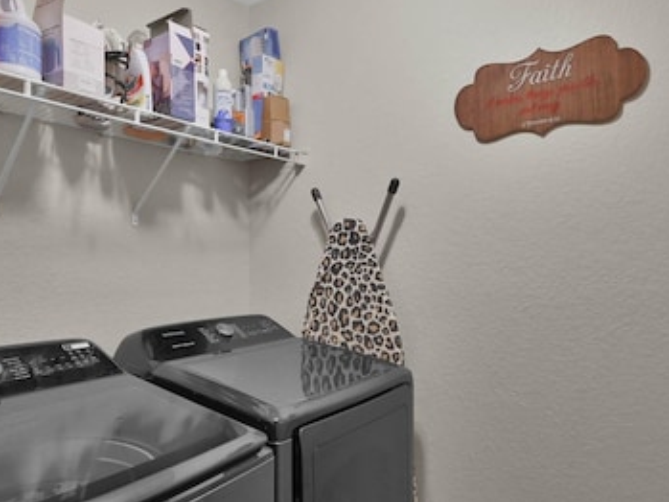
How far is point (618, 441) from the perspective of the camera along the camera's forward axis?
1729 mm

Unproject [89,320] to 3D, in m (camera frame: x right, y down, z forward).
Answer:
(-0.88, 0.25, 1.89)

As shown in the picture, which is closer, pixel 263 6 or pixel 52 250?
pixel 52 250

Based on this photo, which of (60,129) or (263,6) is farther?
(263,6)

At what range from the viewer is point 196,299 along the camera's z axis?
2.30m

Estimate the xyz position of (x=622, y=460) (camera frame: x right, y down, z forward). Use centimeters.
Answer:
(89, 66, 172)

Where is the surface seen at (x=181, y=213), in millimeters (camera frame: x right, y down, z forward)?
(-653, -156, 2257)

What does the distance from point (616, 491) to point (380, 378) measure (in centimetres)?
84

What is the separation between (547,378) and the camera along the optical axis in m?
1.85

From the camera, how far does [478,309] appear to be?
199cm

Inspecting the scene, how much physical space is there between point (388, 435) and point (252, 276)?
3.98ft

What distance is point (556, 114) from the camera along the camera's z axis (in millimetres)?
1841

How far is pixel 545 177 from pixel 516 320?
1.65 feet

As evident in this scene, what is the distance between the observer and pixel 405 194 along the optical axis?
84.9 inches

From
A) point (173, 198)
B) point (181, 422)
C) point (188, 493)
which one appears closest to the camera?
point (188, 493)

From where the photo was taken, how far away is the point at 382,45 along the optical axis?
2.22 metres

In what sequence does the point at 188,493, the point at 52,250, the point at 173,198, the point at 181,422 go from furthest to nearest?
the point at 173,198 > the point at 52,250 > the point at 181,422 > the point at 188,493

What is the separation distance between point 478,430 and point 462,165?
97 cm

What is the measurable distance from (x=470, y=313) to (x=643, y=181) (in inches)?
27.4

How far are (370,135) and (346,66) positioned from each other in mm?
329

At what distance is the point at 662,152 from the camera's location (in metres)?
1.68

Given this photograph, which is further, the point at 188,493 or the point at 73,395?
the point at 73,395

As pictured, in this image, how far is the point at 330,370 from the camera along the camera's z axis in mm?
1667
